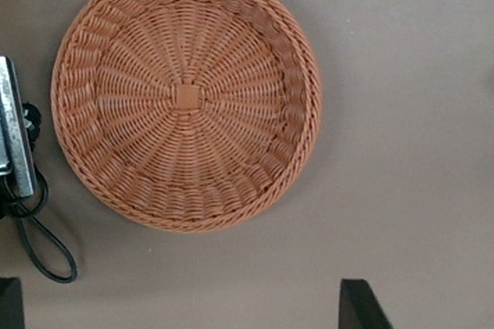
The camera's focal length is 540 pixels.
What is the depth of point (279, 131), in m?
0.617
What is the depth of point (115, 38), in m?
0.612
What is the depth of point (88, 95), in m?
0.618
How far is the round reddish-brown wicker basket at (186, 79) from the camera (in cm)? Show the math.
Physical size ≈ 29.0 cm
Edge pixels: (52, 97), (319, 97)
Size in pixels = 319 - 52 = 267 px
Depth = focal length × physical size / size in pixels = 540 × 29.0 / 267 = 58.7 cm
